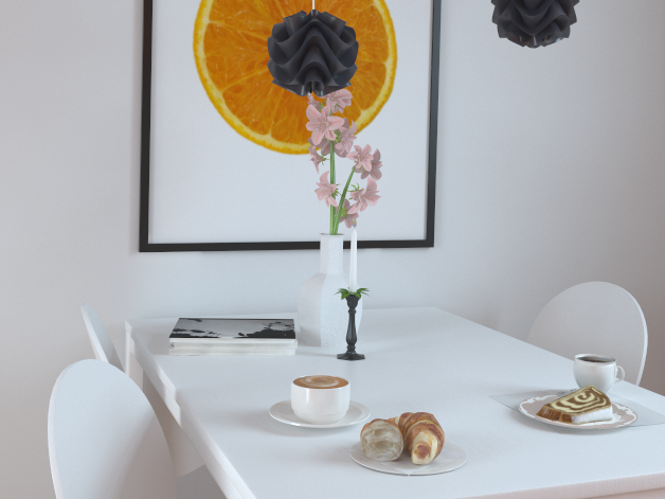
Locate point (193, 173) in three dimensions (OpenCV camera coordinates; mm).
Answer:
(-347, -191, 2342)

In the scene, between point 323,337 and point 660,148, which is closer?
point 323,337

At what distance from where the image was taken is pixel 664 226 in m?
2.87

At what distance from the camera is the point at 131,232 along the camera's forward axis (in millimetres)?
2319

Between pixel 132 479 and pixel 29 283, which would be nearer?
pixel 132 479

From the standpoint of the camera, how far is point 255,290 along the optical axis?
2.44 metres

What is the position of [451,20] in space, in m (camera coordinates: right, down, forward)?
(0.33, -0.63, 2.55)

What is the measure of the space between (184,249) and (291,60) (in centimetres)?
83

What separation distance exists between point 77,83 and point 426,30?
929mm

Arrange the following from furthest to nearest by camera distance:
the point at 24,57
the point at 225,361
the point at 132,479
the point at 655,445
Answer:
the point at 24,57 > the point at 225,361 > the point at 132,479 > the point at 655,445

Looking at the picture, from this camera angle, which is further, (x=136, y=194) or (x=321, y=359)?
(x=136, y=194)

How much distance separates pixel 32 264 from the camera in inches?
88.5

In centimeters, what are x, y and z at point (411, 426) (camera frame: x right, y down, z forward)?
(11, 25, 135)

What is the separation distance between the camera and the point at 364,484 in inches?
49.0

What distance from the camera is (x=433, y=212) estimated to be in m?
2.57

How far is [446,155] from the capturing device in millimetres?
2587

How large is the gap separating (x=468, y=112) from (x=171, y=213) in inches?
34.3

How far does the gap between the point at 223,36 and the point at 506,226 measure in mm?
968

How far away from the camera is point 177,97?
2306 millimetres

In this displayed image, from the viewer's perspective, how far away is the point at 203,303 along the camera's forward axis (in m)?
2.40

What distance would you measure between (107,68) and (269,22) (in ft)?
1.39

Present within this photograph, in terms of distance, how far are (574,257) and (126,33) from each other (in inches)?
56.2

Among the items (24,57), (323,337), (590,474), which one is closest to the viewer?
(590,474)
